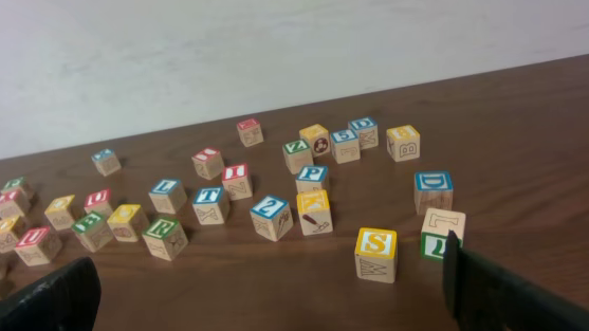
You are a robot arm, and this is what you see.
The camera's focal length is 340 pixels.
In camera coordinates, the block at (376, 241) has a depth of 277 mm.
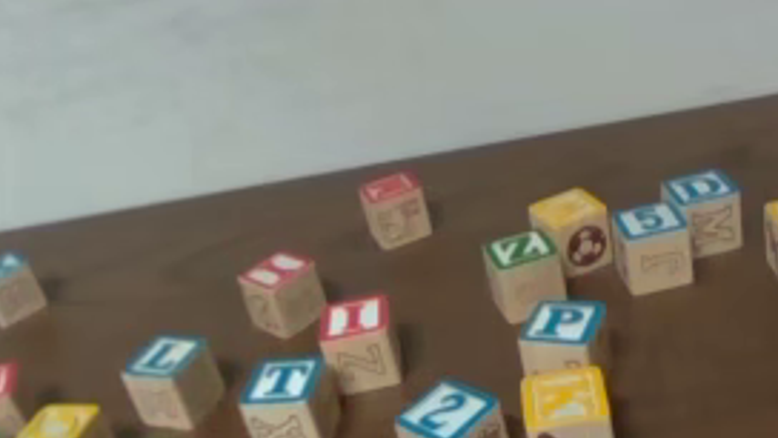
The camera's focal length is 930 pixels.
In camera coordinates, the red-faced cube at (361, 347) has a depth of 404 mm.
